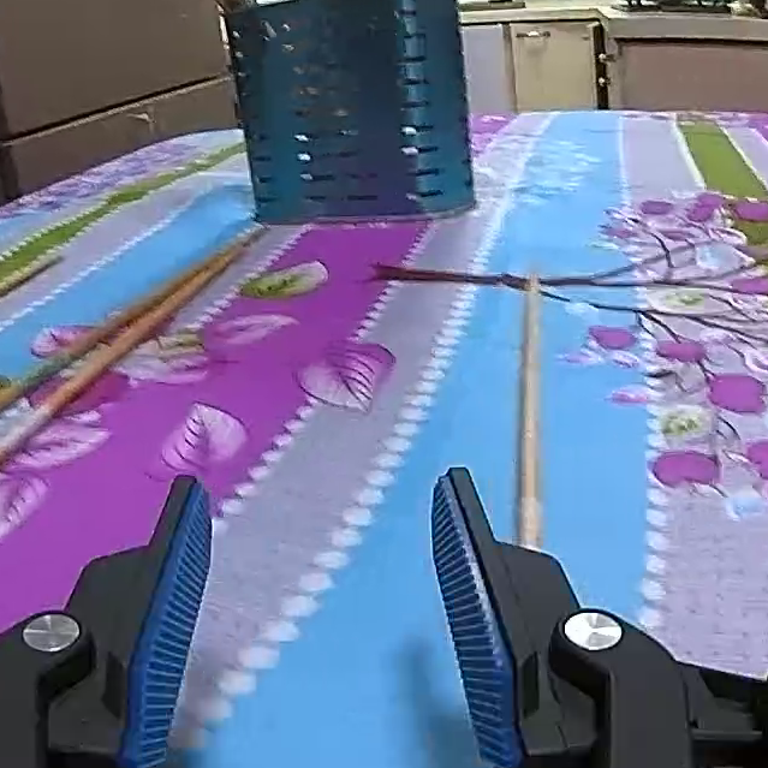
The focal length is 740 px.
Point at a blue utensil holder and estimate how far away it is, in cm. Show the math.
Location: (350, 83)
Endpoints: (240, 118), (465, 96)
Apparent size = √((465 − 240)² + (118 − 96)²) = 226 px
Real size ≈ 13.9 cm
Distance = focal length × real size ÷ apparent size = 740 × 13.9 ÷ 226 = 45.5 cm
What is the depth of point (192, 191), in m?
0.570
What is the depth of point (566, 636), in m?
0.074
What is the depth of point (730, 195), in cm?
40.9
